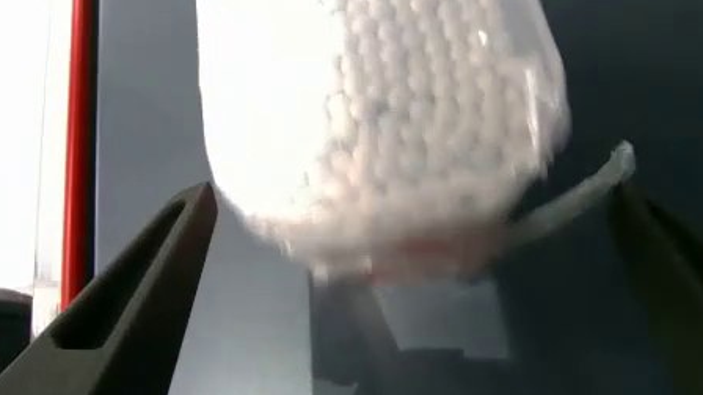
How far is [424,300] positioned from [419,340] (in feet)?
0.040

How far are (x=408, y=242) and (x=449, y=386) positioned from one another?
7.9 centimetres

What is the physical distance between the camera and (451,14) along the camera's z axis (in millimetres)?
93

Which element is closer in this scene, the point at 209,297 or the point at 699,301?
the point at 699,301

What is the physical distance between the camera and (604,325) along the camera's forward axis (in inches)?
5.67

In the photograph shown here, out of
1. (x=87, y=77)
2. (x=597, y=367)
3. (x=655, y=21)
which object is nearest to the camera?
(x=597, y=367)

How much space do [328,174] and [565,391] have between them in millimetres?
102

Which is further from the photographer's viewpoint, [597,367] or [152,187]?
[152,187]

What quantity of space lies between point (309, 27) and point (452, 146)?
3.6cm

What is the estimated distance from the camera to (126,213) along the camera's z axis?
18.5cm

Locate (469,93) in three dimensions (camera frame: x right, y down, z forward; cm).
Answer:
(2.0, -1.7, 8.5)

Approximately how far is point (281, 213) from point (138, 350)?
3.2 cm

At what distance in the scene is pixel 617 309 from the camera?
145 mm

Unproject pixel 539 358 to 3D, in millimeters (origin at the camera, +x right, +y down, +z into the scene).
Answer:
(54, 46, 145)

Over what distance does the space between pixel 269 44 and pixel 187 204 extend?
0.129 ft

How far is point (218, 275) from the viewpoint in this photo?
171mm

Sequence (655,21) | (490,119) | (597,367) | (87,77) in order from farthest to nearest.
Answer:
(87,77)
(655,21)
(597,367)
(490,119)

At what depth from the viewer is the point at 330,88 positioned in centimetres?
9.1

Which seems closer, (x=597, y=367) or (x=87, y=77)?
(x=597, y=367)

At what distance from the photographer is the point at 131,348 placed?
0.271ft

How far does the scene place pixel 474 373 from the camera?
0.480 ft

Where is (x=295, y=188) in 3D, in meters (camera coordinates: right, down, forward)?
(-0.009, -0.001, 0.087)

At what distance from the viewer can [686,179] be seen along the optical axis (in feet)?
0.502
